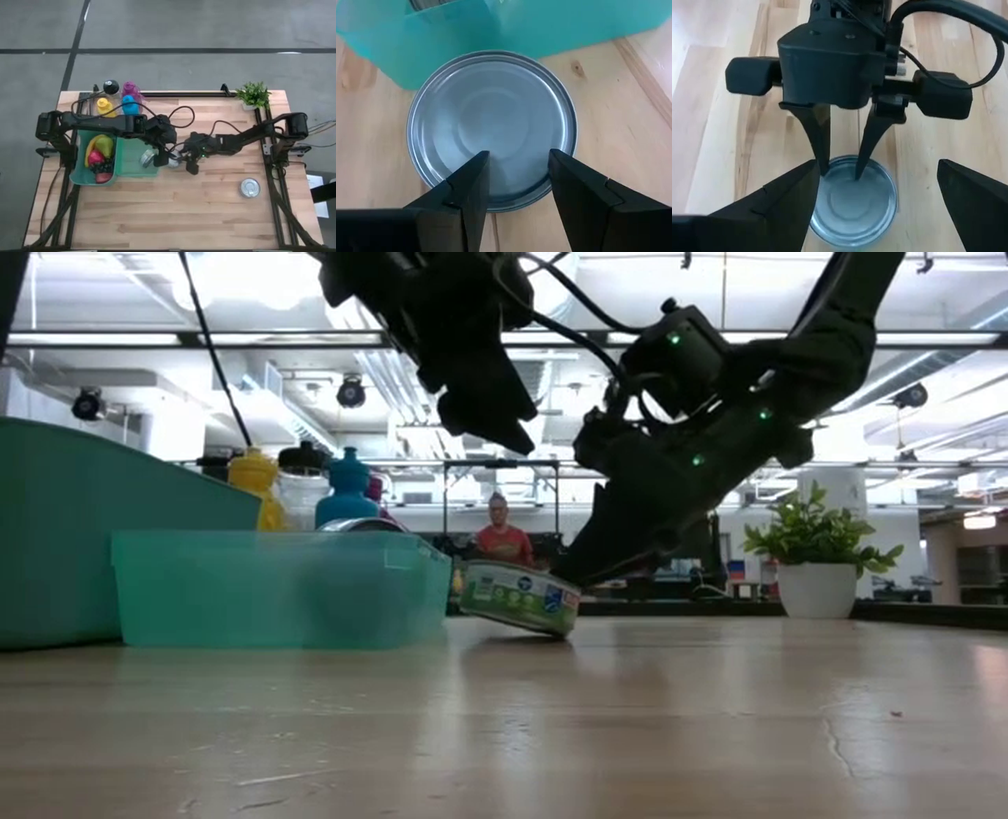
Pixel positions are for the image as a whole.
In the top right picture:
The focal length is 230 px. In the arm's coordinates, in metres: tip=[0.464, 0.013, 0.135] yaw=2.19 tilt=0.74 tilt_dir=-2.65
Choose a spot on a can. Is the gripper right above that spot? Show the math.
Can: at (852, 205)
Where the gripper would land: (857, 194)
Gap right in the picture ≈ -0.005 m
Gap up in the picture ≈ -0.011 m
Picture right, in the arm's axes = (cos(yaw), sin(yaw)) = (cos(2.19), sin(2.19)) = (-0.580, 0.814)
Picture up, in the arm's axes = (-sin(yaw), cos(yaw)) = (-0.814, -0.580)
Move = gap right × picture right + gap up × picture up = -0.005 × (-0.580, 0.814) + (-0.011) × (-0.814, -0.580) = (0.012, 0.002) m
Target = tip + move = (0.464, 0.013) + (0.012, 0.002) = (0.476, 0.015) m
Length of the move = √(0.012² + 0.002²) = 0.012 m
Lined up (within 0.02 m)? 0.012 < 0.02, so yes
